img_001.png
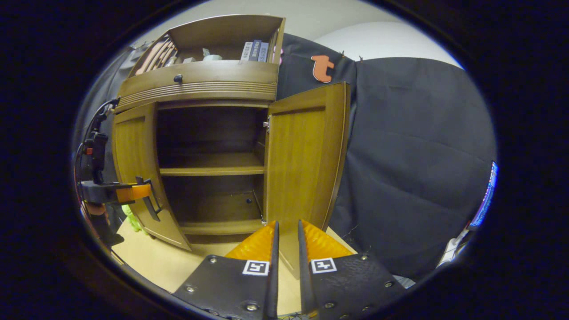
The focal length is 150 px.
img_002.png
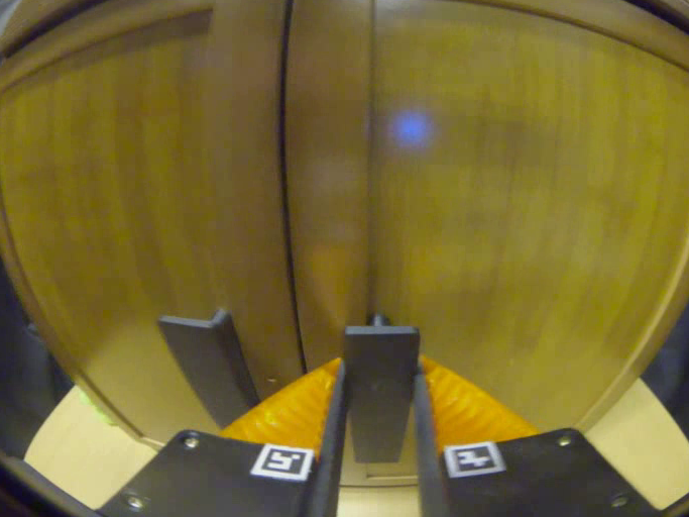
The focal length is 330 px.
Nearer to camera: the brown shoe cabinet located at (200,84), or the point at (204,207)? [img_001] brown shoe cabinet located at (200,84)
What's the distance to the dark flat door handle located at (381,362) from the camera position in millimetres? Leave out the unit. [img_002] 127
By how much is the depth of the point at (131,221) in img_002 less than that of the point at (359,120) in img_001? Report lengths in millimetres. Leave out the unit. 702
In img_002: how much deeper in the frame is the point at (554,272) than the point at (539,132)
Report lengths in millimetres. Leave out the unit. 33
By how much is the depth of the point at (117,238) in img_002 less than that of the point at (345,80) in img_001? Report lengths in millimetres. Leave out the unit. 701
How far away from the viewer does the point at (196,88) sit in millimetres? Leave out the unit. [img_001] 263
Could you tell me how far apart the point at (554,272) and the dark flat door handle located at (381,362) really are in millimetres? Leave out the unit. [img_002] 99
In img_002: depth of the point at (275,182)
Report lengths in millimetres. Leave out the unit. 121
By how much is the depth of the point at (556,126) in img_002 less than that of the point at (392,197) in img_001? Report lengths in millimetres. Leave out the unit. 515
